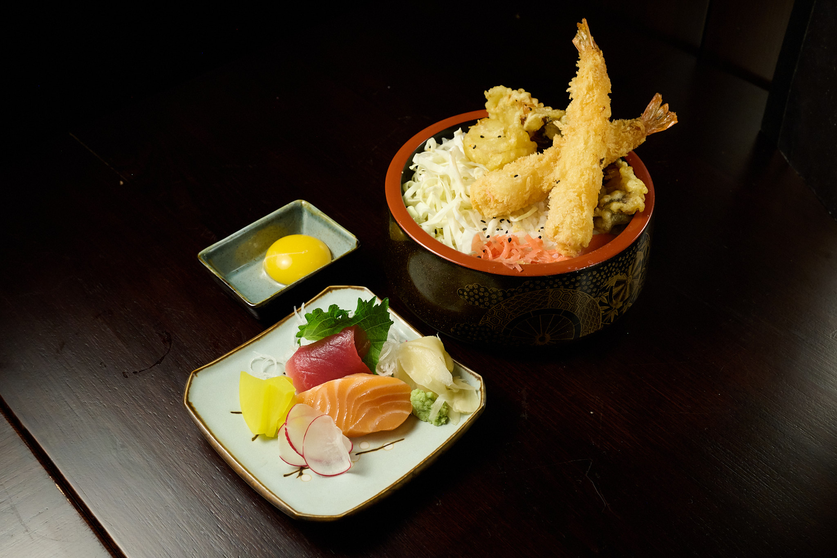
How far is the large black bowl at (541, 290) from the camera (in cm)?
70.9
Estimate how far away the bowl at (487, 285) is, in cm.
70.9
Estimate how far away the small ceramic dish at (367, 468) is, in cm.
63.0
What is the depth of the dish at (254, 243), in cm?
72.2
